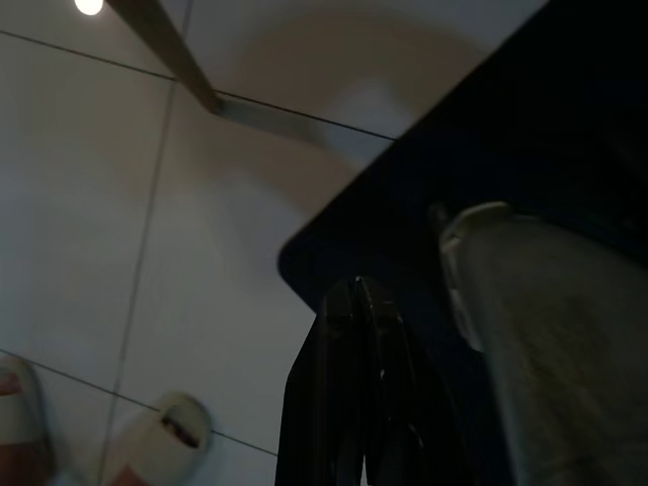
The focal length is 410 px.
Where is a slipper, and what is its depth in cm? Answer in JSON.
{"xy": [172, 446], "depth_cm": 61.4}
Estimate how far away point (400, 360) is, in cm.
7.5
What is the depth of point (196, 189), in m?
0.60
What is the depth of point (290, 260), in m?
0.60
